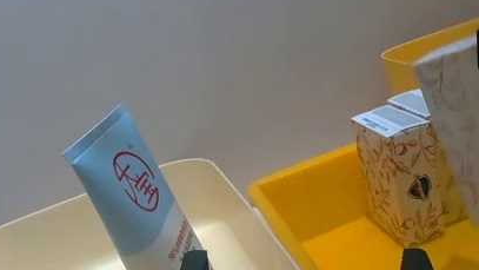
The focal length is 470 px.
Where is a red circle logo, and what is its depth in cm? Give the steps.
Location: (134, 175)
Opposite edges: (121, 152), (154, 208)
Size in pixels = √((154 - 121)² + (208 - 152)²) = 65 px
Actual size ≈ 3.7 cm
Distance from the camera = focal length · actual size / size in pixels = 470 · 3.7 / 65 = 26.8 cm
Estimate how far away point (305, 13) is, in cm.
47.3
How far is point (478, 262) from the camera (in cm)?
33.7
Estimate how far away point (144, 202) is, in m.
0.261
